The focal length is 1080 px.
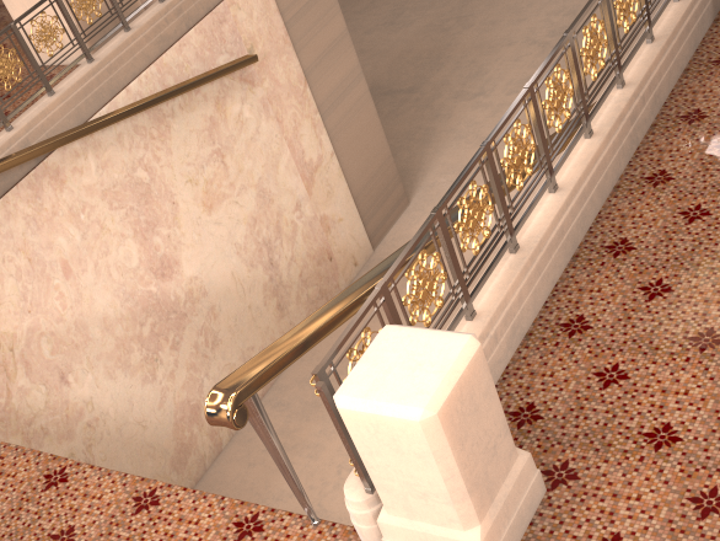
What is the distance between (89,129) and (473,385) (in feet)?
16.7

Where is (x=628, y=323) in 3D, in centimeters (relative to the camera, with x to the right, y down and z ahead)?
(112, 22, 447)

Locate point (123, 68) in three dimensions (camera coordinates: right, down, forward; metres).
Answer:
(-1.72, -1.46, 8.33)

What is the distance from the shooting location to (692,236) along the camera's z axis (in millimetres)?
4795

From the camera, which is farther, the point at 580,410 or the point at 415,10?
the point at 415,10

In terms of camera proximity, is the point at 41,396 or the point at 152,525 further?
the point at 41,396

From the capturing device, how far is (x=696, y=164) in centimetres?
522

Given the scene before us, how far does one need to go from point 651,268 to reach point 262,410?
1.93 meters

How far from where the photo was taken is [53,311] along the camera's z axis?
25.8ft

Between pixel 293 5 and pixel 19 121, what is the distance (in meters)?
3.02

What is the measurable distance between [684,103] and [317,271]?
204 inches

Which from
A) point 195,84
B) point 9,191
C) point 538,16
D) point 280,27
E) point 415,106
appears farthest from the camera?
point 538,16

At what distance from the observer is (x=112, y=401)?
329 inches

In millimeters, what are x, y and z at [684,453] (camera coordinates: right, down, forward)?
(1177, 655, 3812)

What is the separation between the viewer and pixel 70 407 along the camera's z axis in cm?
802

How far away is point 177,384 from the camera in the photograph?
8.91m

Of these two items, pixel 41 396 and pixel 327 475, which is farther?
pixel 327 475

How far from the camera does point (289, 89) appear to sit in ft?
32.4

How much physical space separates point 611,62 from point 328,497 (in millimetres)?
4456

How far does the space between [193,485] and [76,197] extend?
2.64 m

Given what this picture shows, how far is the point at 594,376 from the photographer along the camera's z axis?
4284mm

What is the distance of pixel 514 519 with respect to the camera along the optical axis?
3.68 meters

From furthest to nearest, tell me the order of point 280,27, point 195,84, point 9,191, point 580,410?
1. point 280,27
2. point 195,84
3. point 9,191
4. point 580,410
